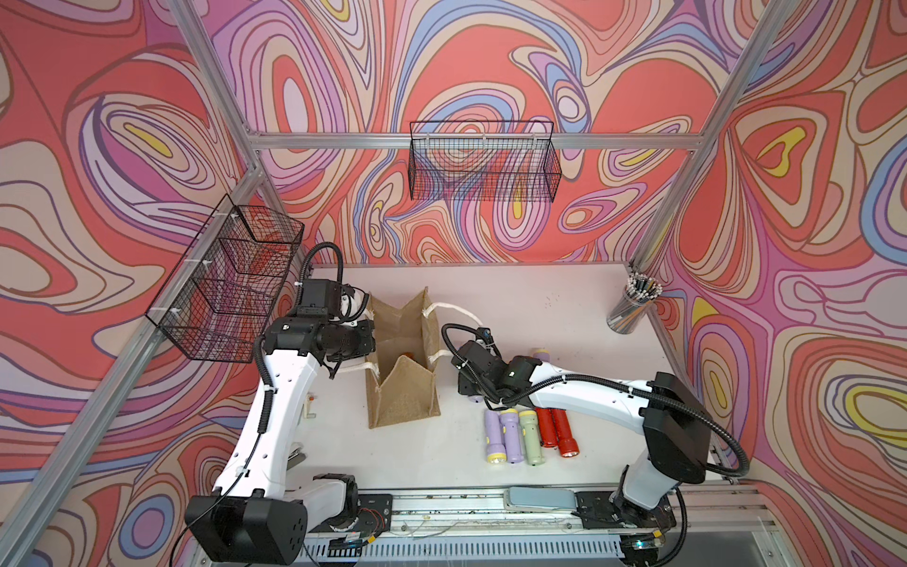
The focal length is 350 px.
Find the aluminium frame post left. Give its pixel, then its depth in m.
(261, 165), 0.946 m
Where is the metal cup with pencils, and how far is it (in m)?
(640, 291), 0.920 m
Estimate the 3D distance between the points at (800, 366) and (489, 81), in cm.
89.4
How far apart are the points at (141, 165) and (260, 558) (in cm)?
67.5
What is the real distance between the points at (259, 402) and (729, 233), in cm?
103.5
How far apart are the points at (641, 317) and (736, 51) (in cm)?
65.5
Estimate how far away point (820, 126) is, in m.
0.633
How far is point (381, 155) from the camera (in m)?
0.958
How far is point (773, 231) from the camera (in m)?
0.723
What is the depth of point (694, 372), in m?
0.976
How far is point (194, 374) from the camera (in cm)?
74.9
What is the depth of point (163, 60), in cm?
67.3
